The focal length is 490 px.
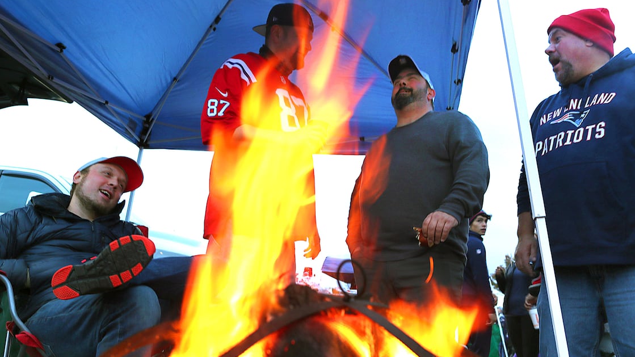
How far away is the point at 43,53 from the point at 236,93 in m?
2.26

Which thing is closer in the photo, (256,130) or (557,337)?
(557,337)

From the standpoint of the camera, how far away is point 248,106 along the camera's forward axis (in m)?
2.31

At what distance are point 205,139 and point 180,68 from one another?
7.36ft

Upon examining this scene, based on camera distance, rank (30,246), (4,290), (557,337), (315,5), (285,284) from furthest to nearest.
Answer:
(315,5), (30,246), (4,290), (557,337), (285,284)

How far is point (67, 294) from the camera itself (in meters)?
1.73

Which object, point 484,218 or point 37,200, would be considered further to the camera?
point 484,218

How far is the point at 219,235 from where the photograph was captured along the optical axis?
7.54ft

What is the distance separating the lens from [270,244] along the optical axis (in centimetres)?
224

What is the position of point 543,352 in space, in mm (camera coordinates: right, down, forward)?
(938, 721, 2036)

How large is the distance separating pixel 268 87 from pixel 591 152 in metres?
1.45

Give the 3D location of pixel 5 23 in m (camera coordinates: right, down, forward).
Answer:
(-2.13, -1.06, 3.41)

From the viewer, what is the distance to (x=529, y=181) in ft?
6.14

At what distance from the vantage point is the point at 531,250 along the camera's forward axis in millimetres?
2249

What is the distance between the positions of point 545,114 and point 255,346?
1.83 m

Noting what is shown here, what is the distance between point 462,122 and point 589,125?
1.96ft

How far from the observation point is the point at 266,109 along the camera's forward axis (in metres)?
2.36

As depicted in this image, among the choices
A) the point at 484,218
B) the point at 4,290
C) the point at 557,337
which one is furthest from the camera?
the point at 484,218

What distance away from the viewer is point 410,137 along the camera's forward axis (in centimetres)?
251

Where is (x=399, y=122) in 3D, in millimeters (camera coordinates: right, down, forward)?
(457, -311, 2746)

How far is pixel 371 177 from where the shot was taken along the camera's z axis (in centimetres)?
260

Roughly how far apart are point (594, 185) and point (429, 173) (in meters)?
0.72

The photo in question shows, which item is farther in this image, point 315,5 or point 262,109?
point 315,5
